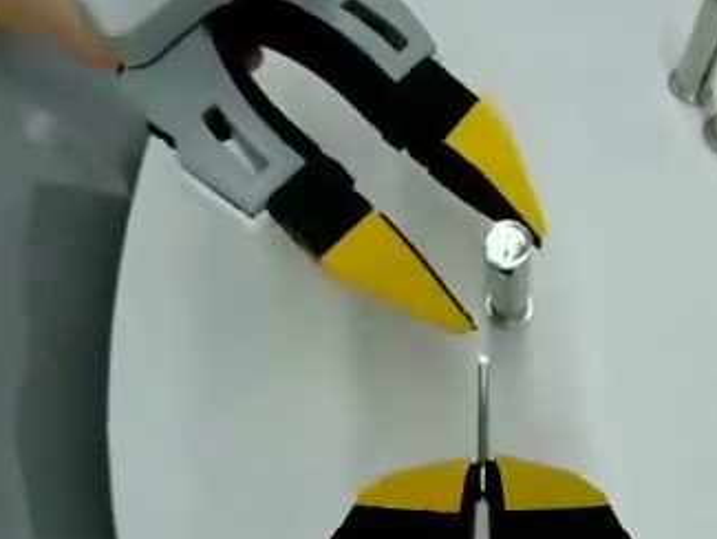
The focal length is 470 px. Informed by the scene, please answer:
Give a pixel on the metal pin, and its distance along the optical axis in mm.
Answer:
(506, 266), 115 mm

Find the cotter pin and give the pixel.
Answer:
(484, 407)

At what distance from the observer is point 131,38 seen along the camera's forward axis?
0.338 ft

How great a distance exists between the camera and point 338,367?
185mm

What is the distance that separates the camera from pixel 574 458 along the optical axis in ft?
0.476

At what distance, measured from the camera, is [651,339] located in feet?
0.492

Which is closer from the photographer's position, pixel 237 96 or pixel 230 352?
pixel 237 96

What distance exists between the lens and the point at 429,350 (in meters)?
0.176

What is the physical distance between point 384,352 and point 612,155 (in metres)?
0.131

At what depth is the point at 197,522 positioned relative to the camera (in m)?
0.180

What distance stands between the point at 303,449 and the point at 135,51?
151 millimetres

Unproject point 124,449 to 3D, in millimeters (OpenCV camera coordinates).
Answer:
(-123, 88, 203)

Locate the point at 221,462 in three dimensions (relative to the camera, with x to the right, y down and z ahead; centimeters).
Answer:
(-6.3, 8.2, 18.6)

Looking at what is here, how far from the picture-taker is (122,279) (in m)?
0.240

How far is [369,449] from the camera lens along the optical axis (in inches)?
6.68

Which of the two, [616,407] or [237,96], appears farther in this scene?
[616,407]

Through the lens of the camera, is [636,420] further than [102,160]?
No

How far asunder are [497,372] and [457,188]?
7.0 centimetres

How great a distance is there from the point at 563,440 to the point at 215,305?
0.160 meters
